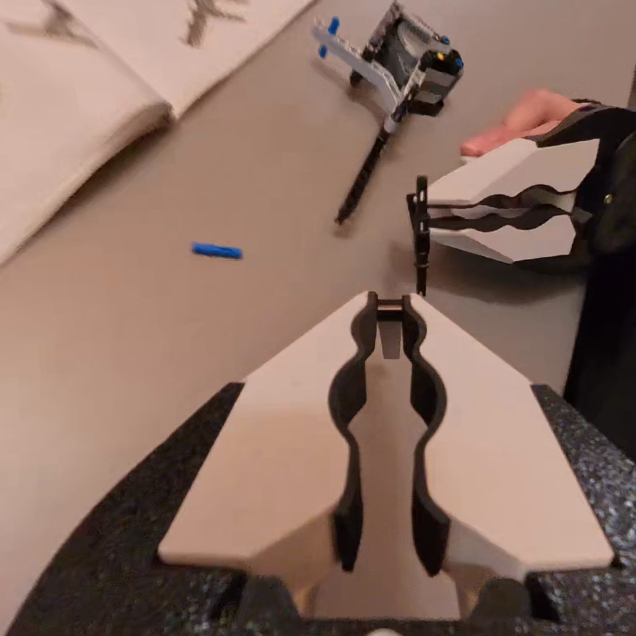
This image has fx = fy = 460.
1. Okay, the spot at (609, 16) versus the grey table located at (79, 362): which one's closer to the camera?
the grey table located at (79, 362)
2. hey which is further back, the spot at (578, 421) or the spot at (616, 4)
the spot at (616, 4)
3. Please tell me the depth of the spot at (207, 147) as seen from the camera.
about 269 millimetres
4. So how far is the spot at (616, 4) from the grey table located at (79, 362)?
about 638 millimetres
